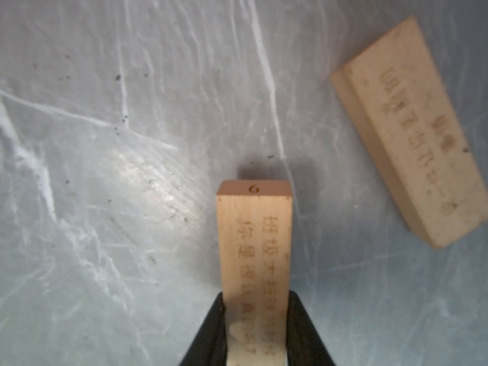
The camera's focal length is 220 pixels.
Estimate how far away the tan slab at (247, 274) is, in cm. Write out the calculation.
Physical size ≈ 2.5 cm
Edges: (221, 274), (289, 274)
Size in pixels = 289 - 221 = 68 px
Distance = focal length * physical size / size in pixels = 220 * 2.5 / 68 = 8.1 cm
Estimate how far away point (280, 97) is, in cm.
8.3
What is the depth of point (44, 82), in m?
0.081
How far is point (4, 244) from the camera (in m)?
0.098
